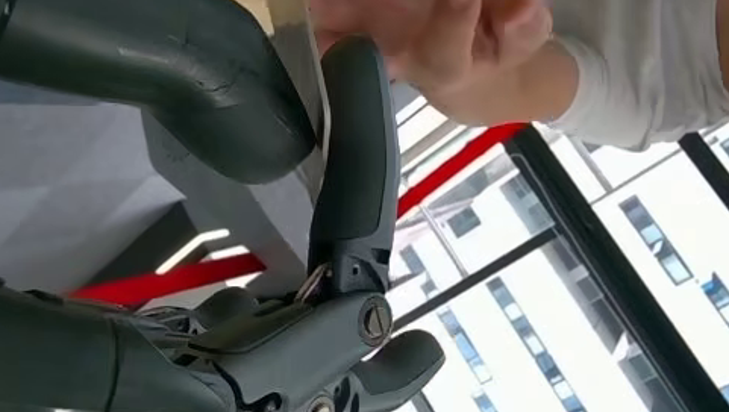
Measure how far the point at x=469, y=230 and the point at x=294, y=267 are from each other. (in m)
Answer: Approximately 2.82 metres.
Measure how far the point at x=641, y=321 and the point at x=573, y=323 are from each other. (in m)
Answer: Approximately 0.40 metres.
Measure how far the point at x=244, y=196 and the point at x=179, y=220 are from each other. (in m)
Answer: Approximately 2.07 metres.
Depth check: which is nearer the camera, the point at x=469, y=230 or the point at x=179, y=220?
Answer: The point at x=179, y=220.
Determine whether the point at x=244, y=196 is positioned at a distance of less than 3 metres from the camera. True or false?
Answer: True.
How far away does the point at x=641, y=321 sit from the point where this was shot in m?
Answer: Approximately 3.40 metres.
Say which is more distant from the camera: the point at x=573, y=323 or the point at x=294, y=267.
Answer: The point at x=573, y=323.
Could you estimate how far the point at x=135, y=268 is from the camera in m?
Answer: Approximately 3.39 metres.
